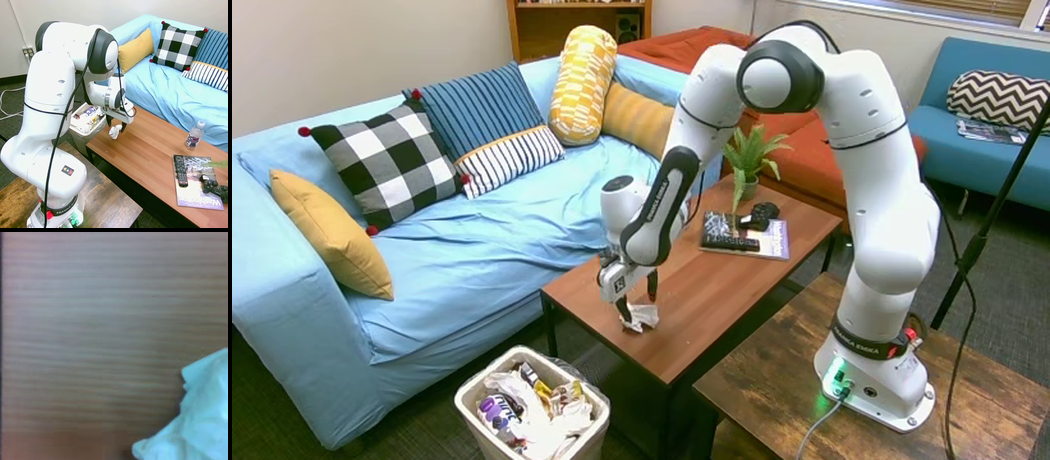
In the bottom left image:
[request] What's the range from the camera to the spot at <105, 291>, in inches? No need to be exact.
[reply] 7 in
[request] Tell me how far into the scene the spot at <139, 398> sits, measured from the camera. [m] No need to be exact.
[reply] 0.19 m
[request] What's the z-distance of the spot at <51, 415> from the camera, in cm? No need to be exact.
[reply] 19 cm
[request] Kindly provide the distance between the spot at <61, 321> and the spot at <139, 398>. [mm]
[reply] 44 mm
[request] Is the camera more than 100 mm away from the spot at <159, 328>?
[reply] yep
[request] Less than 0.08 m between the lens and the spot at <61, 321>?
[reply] nope
